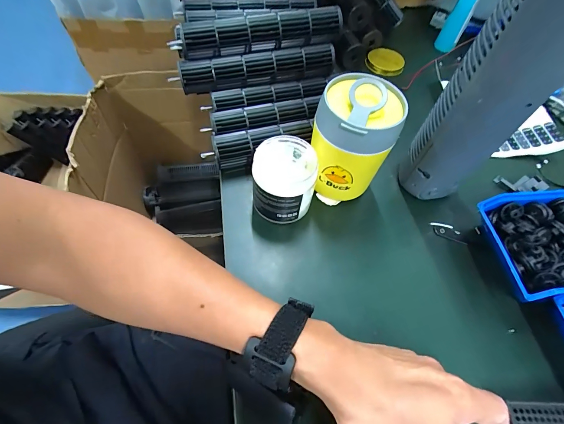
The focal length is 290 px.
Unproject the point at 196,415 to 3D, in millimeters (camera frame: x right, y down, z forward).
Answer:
(-113, 268, 389)

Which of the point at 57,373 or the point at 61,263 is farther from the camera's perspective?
the point at 57,373

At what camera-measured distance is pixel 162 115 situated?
0.97m

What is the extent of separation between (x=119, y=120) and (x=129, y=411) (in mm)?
874

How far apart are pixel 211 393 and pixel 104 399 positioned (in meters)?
0.13

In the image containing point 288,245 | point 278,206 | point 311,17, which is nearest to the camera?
point 278,206

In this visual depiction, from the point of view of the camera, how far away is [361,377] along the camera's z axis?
0.20m

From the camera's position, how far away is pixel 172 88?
878 millimetres

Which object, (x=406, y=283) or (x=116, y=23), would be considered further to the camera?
(x=116, y=23)

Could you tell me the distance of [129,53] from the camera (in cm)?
103.7

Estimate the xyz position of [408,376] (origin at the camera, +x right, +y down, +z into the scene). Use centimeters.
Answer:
(8.7, 11.3, 20.2)

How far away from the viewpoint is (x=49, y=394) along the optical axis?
322 mm

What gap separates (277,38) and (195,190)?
80.5 centimetres

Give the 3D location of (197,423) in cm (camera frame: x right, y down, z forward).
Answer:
(-11.2, 27.9, 38.9)

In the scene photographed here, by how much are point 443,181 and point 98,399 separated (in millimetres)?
488

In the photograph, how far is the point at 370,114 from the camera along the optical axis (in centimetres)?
29.7

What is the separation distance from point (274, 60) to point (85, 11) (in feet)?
3.20

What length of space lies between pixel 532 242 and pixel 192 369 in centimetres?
44.4

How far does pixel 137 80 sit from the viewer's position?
2.775 feet

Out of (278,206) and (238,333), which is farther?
(278,206)

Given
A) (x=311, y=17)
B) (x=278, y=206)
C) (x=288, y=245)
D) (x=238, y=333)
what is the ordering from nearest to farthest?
(x=238, y=333), (x=278, y=206), (x=288, y=245), (x=311, y=17)

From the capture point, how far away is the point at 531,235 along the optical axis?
32.4 centimetres

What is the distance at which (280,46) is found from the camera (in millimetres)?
431
